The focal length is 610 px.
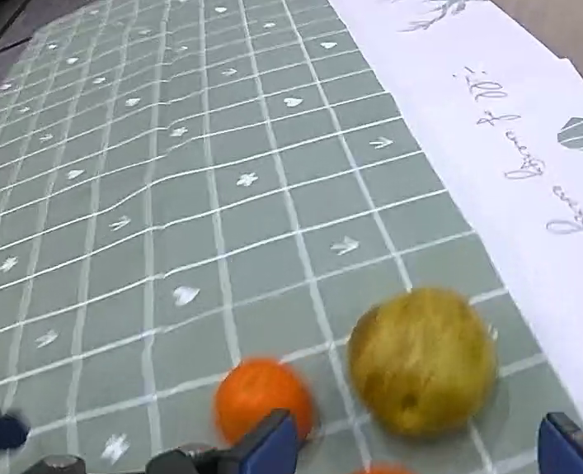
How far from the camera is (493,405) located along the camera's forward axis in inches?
10.31

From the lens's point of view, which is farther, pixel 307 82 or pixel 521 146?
pixel 307 82

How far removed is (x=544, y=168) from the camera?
37.3cm

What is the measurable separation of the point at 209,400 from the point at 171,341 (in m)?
0.050

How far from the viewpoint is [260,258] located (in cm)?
37.2

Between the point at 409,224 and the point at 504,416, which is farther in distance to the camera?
the point at 409,224

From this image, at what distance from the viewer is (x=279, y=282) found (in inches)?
13.85

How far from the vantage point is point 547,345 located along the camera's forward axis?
0.909 feet

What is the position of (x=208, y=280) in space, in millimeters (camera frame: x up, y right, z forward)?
(-25, -50, 368)

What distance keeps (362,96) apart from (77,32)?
20.50 inches

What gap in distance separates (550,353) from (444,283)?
2.80 inches

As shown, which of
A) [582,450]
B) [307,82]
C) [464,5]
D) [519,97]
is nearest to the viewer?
[582,450]

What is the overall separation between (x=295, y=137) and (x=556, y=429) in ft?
1.204

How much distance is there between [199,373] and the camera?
0.318 metres

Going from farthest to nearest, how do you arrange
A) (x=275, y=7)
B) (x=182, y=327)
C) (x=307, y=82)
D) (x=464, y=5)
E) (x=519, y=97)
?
(x=275, y=7) > (x=464, y=5) > (x=307, y=82) > (x=519, y=97) > (x=182, y=327)

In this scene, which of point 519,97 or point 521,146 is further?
point 519,97

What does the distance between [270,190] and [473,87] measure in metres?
0.183

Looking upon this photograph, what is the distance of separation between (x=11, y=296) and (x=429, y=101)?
1.116ft

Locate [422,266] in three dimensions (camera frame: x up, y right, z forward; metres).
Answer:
(-0.016, 0.072, 0.335)

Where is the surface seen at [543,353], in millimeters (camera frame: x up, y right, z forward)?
(-55, 119, 275)

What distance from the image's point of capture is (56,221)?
46.0 cm

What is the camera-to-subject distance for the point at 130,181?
0.473 meters

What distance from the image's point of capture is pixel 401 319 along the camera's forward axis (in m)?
0.238
